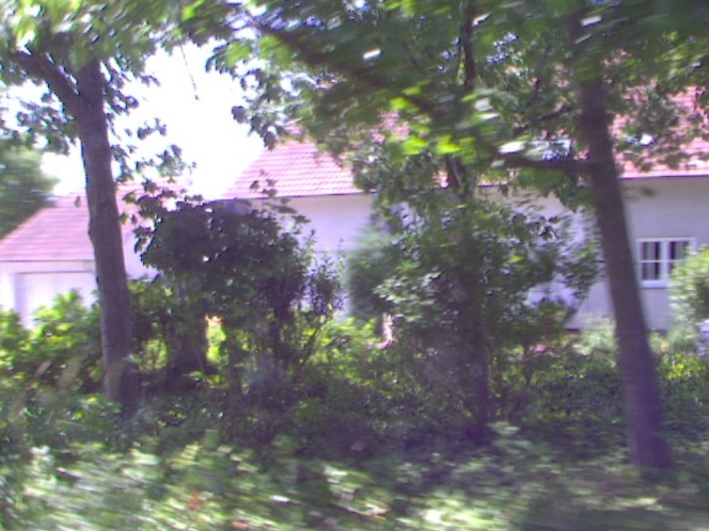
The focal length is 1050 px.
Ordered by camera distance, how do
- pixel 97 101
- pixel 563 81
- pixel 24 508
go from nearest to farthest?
pixel 24 508
pixel 563 81
pixel 97 101

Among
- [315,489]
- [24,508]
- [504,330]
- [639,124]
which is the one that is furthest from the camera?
[639,124]

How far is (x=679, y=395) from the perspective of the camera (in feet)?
38.6

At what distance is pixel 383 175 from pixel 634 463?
983 cm

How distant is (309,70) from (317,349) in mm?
8926

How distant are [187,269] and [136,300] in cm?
439

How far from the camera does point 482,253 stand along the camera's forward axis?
28.6 feet

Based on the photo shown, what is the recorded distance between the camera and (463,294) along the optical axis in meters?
9.16

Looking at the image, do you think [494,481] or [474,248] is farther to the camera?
[474,248]

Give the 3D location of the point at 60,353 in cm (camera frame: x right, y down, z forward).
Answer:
(-339, 99, 1211)

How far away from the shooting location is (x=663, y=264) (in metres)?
26.4

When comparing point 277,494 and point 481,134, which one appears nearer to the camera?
point 481,134

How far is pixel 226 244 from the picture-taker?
822 cm

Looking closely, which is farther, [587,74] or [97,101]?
[97,101]

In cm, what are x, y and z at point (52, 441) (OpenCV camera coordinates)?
(-200, 113, 693)

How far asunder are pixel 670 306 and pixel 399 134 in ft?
69.6

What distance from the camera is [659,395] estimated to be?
693 cm

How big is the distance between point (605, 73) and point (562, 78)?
95 centimetres

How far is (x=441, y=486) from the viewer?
6.74 metres

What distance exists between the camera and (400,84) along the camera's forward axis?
570 cm

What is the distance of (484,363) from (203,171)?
5.04 metres

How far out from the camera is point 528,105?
661 inches

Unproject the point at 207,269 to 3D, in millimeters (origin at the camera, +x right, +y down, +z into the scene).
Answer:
(-1190, 33, 8548)
